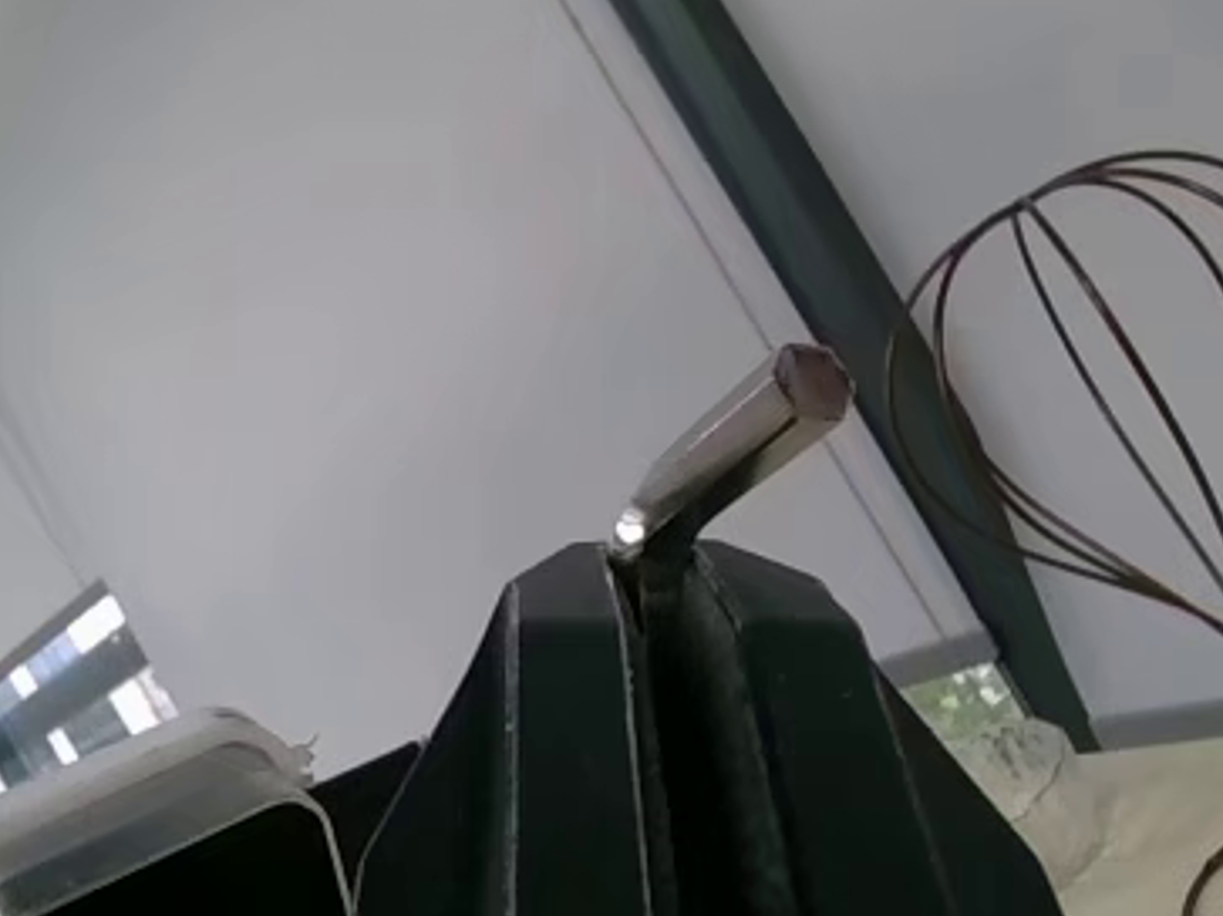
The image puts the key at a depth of nine centimetres.
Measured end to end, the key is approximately two centimetres.
